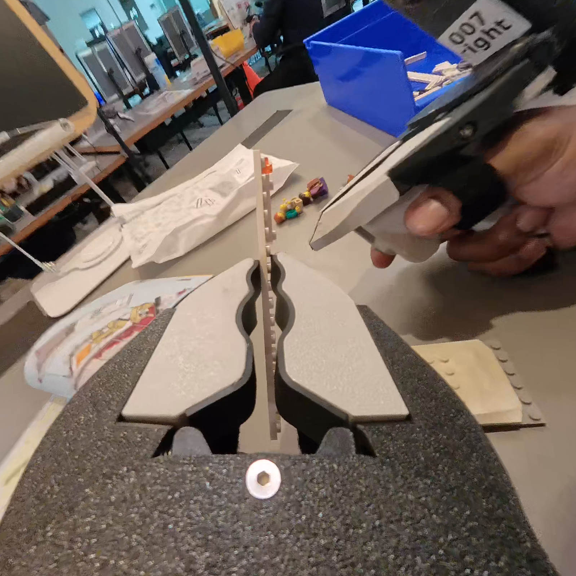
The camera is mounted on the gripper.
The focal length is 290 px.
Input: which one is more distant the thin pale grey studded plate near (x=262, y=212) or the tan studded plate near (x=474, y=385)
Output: The tan studded plate
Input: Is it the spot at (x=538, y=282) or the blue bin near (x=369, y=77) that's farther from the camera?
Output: The blue bin near (x=369, y=77)
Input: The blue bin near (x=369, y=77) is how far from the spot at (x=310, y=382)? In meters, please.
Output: 0.41 m
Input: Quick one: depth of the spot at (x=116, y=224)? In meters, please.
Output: 0.48 m
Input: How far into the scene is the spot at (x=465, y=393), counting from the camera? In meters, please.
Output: 0.17 m
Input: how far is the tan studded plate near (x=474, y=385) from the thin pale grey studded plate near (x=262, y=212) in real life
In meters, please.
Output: 0.15 m
